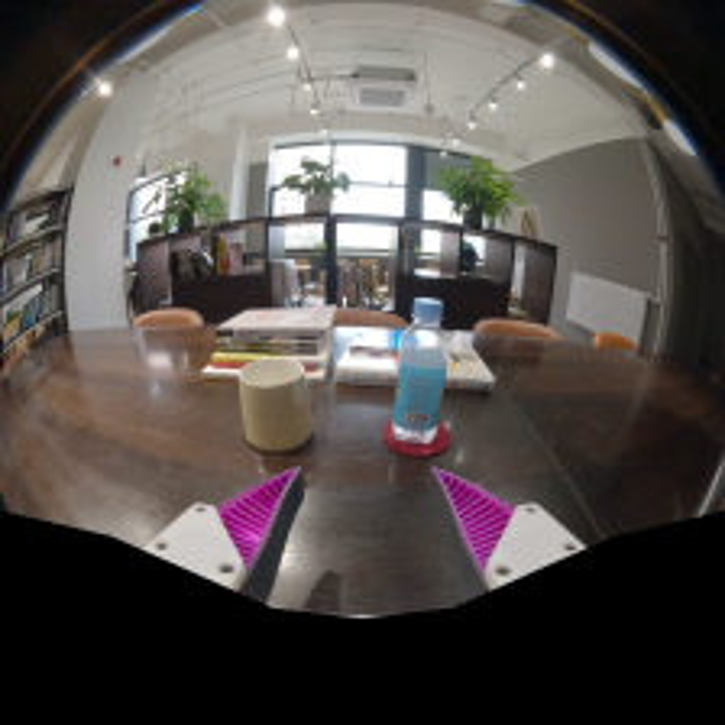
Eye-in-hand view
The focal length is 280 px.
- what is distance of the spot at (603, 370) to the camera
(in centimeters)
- Seen from the camera, the spot at (603, 370) lies at a depth of 57.9 centimeters.
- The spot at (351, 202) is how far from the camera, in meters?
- Measured from the camera, the spot at (351, 202) is 5.271 meters away.
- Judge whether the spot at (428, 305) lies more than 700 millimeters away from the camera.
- Nope.
